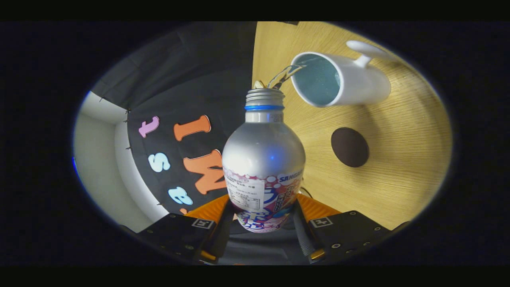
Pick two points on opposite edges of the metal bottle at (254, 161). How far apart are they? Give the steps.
Actual span ≈ 5.9 cm
Edge pixels: (223, 167), (304, 152)
Span in the image = √((304 − 223)² + (167 − 152)²) = 82 px
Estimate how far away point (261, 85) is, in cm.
43.3
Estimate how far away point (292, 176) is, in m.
0.09
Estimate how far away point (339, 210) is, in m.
0.25
